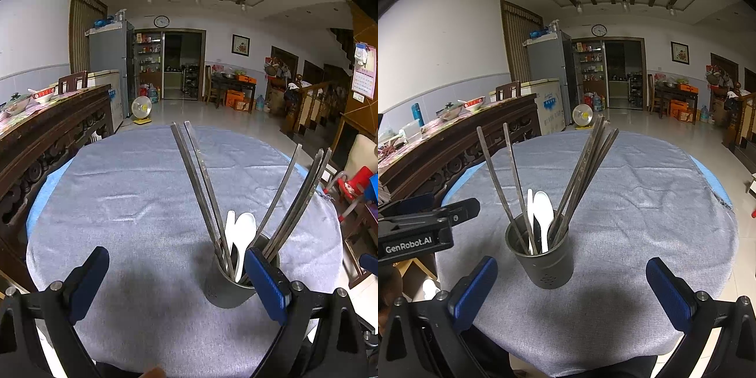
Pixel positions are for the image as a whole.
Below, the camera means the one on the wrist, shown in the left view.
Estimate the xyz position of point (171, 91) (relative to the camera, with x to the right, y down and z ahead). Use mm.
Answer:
(-431, -2680, 4355)

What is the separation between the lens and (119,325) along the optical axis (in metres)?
0.17

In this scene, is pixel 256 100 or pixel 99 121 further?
pixel 256 100

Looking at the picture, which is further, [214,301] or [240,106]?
[240,106]

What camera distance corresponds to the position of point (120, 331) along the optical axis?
0.522 ft

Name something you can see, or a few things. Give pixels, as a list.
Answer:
- bench [374, 225]

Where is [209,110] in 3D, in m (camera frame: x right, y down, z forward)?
(0.449, -1.602, 3.390)

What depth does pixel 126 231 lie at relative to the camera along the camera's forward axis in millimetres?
289

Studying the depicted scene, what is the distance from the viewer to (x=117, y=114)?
7.227ft

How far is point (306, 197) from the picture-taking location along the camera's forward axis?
0.16 metres

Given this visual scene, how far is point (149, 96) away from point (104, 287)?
4.12 meters

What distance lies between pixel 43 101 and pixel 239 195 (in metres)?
0.79

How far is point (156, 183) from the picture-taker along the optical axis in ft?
1.31

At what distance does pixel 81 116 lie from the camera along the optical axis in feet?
1.80

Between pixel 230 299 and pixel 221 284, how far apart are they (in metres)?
0.03

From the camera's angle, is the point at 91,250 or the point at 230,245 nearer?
the point at 230,245

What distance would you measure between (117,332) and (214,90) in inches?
177.17

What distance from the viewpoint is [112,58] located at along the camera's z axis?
1.99 metres
